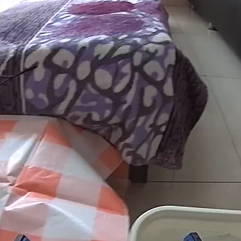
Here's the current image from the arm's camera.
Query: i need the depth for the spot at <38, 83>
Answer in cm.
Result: 47.1 centimeters
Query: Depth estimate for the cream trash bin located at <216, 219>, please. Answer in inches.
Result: 11.2 inches
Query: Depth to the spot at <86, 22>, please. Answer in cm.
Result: 58.7 centimeters
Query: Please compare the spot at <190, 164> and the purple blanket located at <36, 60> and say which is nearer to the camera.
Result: the purple blanket located at <36, 60>
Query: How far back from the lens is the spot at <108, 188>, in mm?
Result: 365 millimeters
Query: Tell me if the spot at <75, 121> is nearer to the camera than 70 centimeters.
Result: yep
